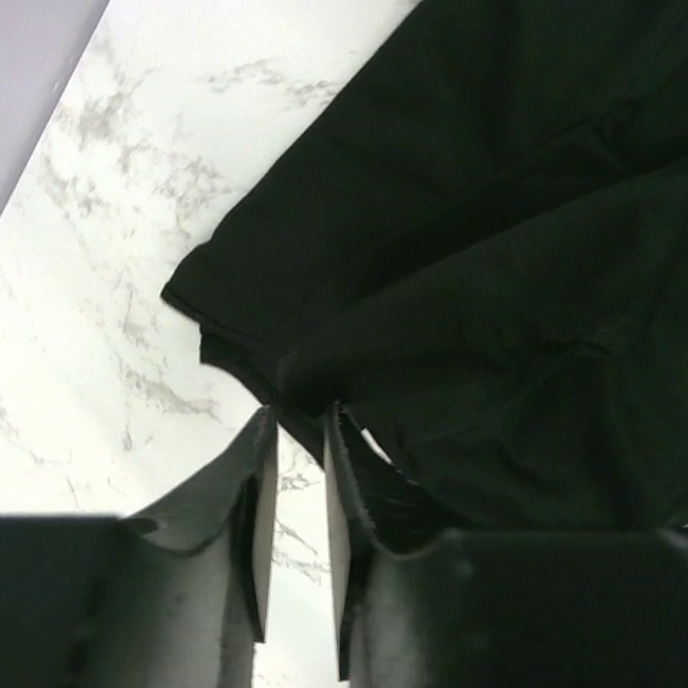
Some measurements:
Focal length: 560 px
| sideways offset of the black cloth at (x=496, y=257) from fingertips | 7.6 cm to the right. |
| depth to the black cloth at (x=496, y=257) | 21.9 cm. |
